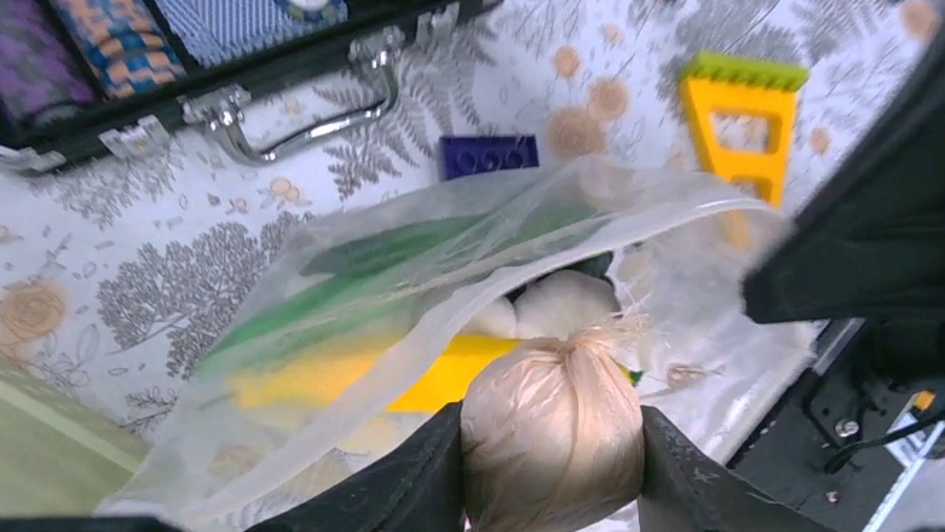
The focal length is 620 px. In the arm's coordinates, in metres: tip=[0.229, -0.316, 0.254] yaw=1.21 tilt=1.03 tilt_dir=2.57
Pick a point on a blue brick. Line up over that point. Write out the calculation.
Blue brick: pixel (486, 154)
Going straight down, the gripper lands at: (552, 418)
Gap right in the picture ≈ 0.031 m (measured parallel to the ground, though from here the point appears left of the landing spot)
Gap up in the picture ≈ 0.168 m
Picture right, in the arm's axes = (cos(yaw), sin(yaw)) = (cos(1.21), sin(1.21)) = (0.353, 0.936)
Picture up, in the arm's axes = (-sin(yaw), cos(yaw)) = (-0.936, 0.353)
Move = gap right × picture right + gap up × picture up = 0.031 × (0.353, 0.936) + 0.168 × (-0.936, 0.353) = (-0.146, 0.088) m
Goal = tip + move = (0.229, -0.316) + (-0.146, 0.088) = (0.083, -0.228) m
Distance to move = √((-0.146)² + 0.088²) = 0.170 m
Lined up already (within 0.02 m)? 0.170 ≥ 0.02, so no
